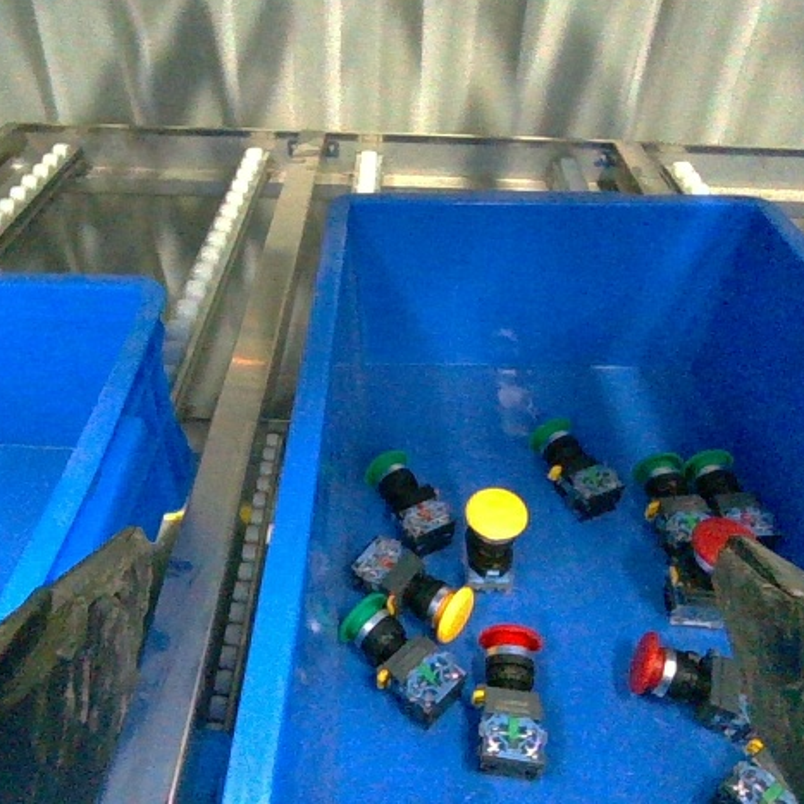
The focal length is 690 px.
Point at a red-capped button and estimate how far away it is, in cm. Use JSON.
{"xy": [505, 632], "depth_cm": 43.1}
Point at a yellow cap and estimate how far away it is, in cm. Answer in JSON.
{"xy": [496, 515], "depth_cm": 47.3}
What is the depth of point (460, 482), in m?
0.563
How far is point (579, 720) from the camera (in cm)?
40.4
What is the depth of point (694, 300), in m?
0.622
